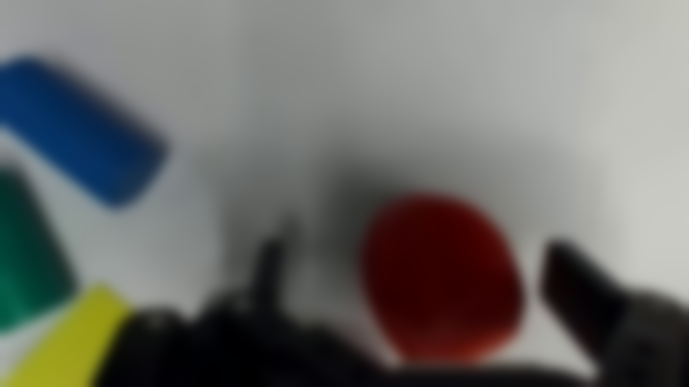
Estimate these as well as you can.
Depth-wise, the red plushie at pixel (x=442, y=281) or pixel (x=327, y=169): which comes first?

The red plushie at pixel (x=442, y=281).

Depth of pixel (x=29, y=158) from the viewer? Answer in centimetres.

19 cm.

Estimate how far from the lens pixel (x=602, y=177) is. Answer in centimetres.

19 cm.

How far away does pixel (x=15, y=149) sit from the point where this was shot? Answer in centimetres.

20 cm.

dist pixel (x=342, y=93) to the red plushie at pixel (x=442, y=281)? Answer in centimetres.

8 cm.

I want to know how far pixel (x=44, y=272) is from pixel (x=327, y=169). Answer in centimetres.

12 cm.

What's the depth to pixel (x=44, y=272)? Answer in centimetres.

18 cm.

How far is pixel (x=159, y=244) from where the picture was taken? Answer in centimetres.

19 cm.

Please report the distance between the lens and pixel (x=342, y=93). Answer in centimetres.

19 cm.

